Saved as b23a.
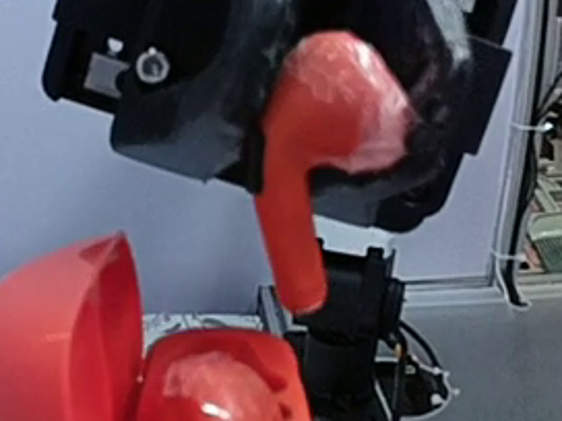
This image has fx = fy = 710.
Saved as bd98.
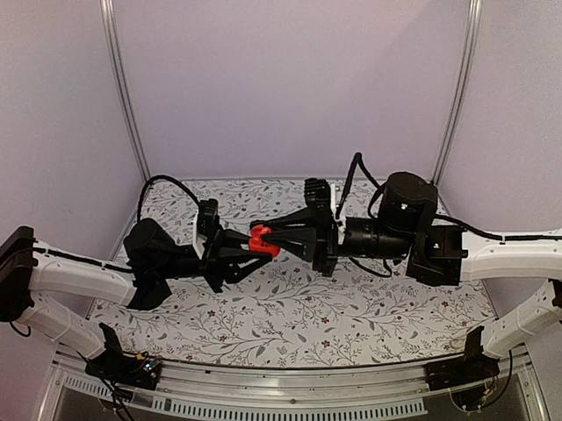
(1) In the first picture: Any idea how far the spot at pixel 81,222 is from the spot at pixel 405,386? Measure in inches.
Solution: Approx. 15.2 inches.
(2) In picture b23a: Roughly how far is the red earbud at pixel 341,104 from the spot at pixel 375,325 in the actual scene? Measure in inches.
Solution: Approx. 19.0 inches.
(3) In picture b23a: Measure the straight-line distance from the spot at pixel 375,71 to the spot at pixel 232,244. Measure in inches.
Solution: Approx. 28.3 inches.
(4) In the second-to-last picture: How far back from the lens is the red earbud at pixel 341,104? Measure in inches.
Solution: Approx. 2.8 inches.
